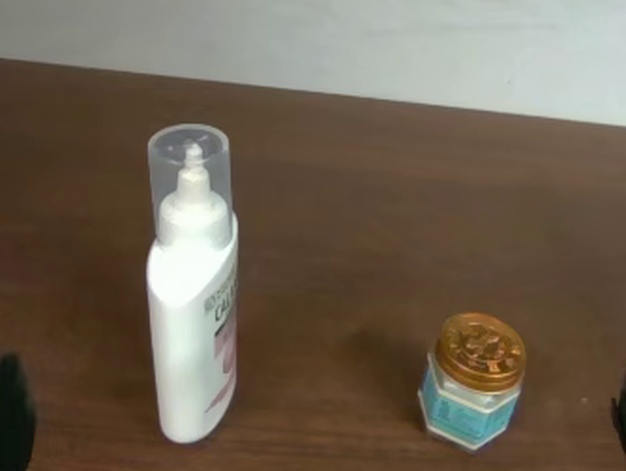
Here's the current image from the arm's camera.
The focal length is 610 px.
> In a 180-degree rotated copy of this photo, is the gripper to the right of the white bottle @ (193, 250)?
No
> Would the test x > width / 2 evaluate to true for the white bottle @ (193, 250)?
No
